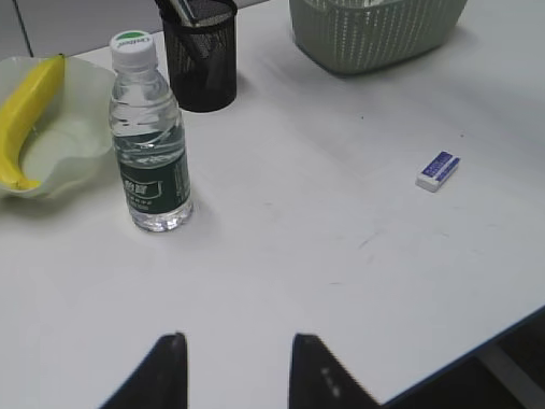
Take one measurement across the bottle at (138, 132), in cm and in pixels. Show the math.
Physical size ≈ 5.4 cm
Opposite edges: (114, 137), (182, 124)
Size in the image = √((182 - 114)² + (137 - 124)²) = 69 px
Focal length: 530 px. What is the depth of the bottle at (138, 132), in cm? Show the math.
Distance = focal length × physical size / size in the image = 530 × 5.4 / 69 = 41.5 cm
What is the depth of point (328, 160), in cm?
54.0
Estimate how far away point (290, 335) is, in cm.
40.7
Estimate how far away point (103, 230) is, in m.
0.485
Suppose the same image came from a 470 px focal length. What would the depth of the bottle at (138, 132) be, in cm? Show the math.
Distance = focal length × physical size / size in the image = 470 × 5.4 / 69 = 36.8 cm
